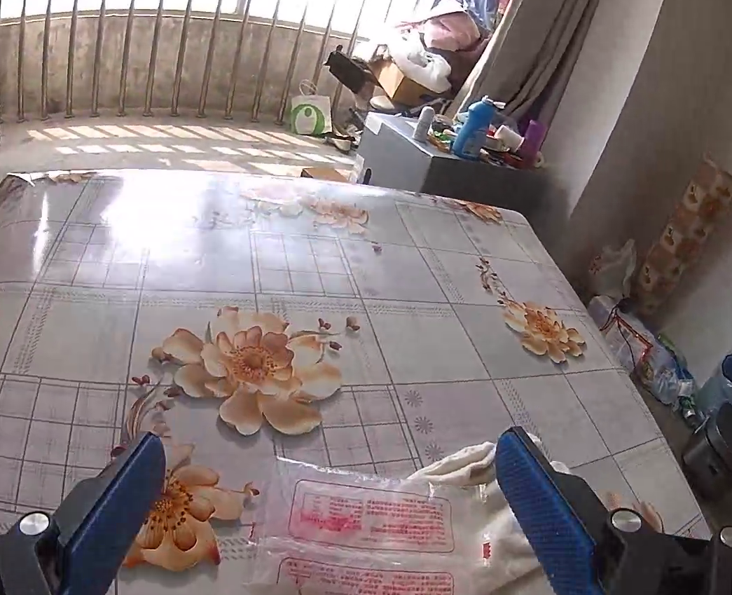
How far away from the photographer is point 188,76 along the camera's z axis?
186.1 centimetres

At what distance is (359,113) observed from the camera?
64.61 inches

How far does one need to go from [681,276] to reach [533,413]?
1.66 meters

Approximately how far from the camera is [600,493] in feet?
0.94

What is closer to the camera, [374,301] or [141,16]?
[374,301]

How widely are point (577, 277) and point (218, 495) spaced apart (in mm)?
1681

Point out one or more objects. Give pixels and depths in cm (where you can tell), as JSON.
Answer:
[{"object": "grey cabinet", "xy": [421, 160], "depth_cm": 111.0}, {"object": "flowered table", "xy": [260, 237], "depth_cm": 41.6}, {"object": "rice cooker", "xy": [722, 448]}, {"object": "white cloth glove", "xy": [470, 469], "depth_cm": 26.5}]

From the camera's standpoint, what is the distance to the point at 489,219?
620 millimetres

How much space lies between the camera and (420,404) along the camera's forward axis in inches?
12.24

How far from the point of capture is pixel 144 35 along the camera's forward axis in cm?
161.6

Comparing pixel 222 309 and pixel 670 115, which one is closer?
pixel 222 309

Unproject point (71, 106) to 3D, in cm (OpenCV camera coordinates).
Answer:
(-148.6, -101.8, 167.9)

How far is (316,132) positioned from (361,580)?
222.5 centimetres

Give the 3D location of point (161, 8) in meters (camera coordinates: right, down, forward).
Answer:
(-0.943, -1.413, 1.558)

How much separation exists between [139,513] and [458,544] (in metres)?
0.21

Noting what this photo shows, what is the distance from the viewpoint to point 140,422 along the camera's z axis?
0.23 meters

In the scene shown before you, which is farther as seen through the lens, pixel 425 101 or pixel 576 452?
pixel 425 101

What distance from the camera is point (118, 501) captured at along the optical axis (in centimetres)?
6.9
